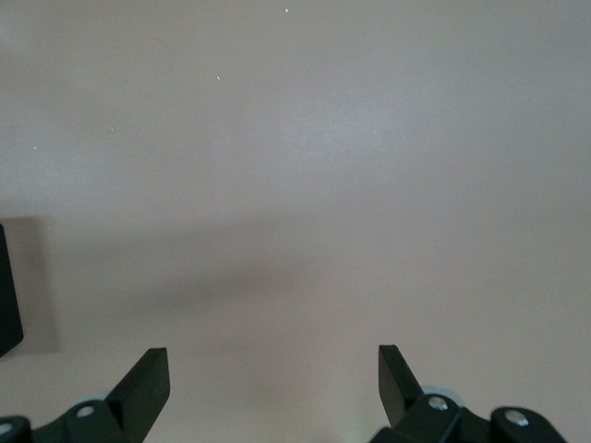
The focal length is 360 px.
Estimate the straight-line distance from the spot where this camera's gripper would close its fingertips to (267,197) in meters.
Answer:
0.463

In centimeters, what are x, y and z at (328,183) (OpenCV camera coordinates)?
(5.2, -6.8, 61.0)

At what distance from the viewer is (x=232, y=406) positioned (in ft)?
2.219

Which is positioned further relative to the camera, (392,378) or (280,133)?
(280,133)

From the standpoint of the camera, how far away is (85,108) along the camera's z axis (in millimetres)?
588

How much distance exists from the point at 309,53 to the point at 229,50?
13.0cm

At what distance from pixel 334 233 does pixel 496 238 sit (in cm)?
28.6

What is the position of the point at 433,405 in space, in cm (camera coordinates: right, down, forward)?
(4.0, 5.3, 10.4)

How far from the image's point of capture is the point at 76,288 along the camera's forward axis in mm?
638

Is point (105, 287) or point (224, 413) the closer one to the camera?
point (105, 287)

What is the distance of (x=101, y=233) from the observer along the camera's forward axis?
622 mm

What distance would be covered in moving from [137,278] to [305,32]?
507 millimetres

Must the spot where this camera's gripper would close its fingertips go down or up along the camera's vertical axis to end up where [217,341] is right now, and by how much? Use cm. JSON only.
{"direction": "down", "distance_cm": 15.7}

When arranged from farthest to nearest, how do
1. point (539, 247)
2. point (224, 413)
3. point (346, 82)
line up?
point (224, 413), point (539, 247), point (346, 82)

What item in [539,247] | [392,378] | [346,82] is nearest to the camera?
[392,378]

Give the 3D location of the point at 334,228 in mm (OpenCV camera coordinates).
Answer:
(64, 10, 623)

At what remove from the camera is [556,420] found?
0.683 metres

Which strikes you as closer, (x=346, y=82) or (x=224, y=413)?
(x=346, y=82)

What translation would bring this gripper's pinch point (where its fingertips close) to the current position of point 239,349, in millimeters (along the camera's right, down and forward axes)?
(-97, 174, 494)

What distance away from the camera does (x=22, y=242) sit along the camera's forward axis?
623 millimetres

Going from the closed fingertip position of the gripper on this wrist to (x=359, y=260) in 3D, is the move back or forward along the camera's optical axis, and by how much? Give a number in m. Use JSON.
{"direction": "forward", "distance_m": 0.468}

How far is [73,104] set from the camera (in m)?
0.587

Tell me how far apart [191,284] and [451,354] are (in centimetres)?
49.4

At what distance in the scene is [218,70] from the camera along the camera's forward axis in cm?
58.1

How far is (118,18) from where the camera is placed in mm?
568

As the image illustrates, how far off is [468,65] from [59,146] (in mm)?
694

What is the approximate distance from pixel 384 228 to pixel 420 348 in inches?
9.38
